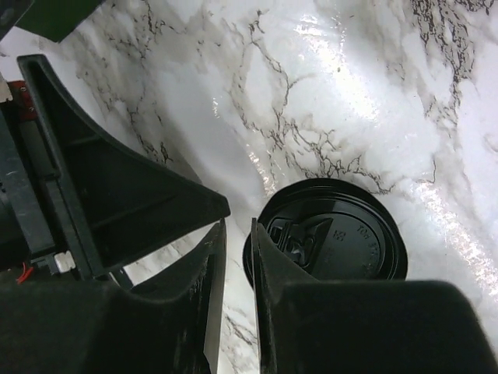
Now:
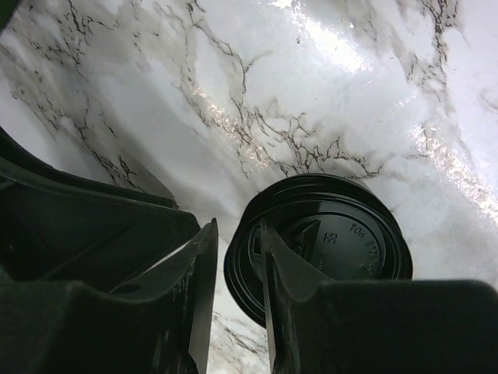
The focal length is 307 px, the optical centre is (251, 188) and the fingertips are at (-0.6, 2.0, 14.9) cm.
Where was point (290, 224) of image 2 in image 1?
[306, 218]
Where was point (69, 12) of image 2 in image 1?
[146, 14]
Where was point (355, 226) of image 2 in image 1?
[362, 227]
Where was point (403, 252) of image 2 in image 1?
[401, 256]
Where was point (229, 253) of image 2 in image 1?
[247, 243]
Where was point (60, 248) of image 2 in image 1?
[117, 201]
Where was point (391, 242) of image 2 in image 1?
[391, 246]
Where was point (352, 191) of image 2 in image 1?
[364, 195]
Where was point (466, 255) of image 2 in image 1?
[456, 275]
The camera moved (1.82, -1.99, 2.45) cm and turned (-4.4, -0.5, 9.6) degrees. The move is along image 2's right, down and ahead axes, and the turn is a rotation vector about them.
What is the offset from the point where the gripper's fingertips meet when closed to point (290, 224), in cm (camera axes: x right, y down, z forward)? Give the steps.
In image 1: (306, 218)
Lens distortion: small
With the camera's turn undone = (306, 218) rotated by (4.4, 0.5, -9.6) degrees = (311, 185)
Parallax in y = 185 − 224 = -39 px
Pixels from centre = 185 − 188 = -3 px
Depth = (focal length × move down − pixels from centre × move ahead) / parallax = (307 × (-1.99) − (-3) × 2.45) / (-39) = (-610.93 − (-7.35)) / (-39) = -603.58 / (-39) = 15.5 cm
Right of the camera = (x − centre x) × depth / focal length = (290 − 251) × 15.5 / 307 = 2.0 cm
Down from the camera = (y − centre y) × depth / focal length = (224 − 188) × 15.5 / 307 = 1.8 cm
From the fingertips = (right, down, depth) − fingertips = (2.0, 1.8, 15.5) − (-0.6, 2.0, 14.9) = (2.6, -0.2, 0.6) cm
Between the fingers? maybe
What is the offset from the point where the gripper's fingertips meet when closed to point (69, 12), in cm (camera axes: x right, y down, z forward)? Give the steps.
In image 1: (146, 14)
Lens distortion: small
With the camera's turn undone = (146, 14) rotated by (4.4, 0.5, -9.6) degrees = (114, 3)
Parallax in x = 114 − 69 = 45 px
Pixels from centre = 114 − 251 = -137 px
Depth = (focal length × move right − pixels from centre × move ahead) / parallax = (307 × 1.82 − (-137) × 2.45) / 45 = (558.74 − (-335.65)) / 45 = 894.39 / 45 = 19.9 cm
Right of the camera ≈ -12.0 cm
Down from the camera ≈ -11.6 cm
From the fingertips = (right, down, depth) − fingertips = (-12.0, -11.6, 19.9) − (-0.6, 2.0, 14.9) = (-11.4, -13.6, 5.0) cm
Between the fingers? no
